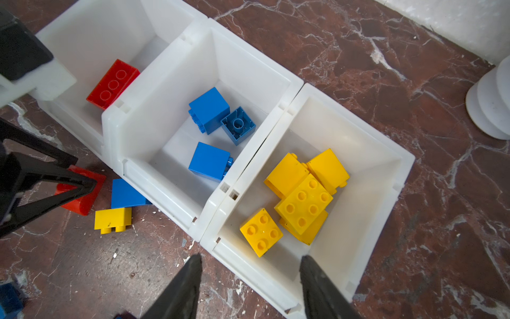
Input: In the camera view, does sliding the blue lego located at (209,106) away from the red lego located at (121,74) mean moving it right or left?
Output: right
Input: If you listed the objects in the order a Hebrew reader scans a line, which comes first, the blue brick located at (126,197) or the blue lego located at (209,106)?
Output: the blue lego
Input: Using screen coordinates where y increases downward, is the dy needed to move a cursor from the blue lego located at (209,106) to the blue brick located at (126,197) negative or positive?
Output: positive
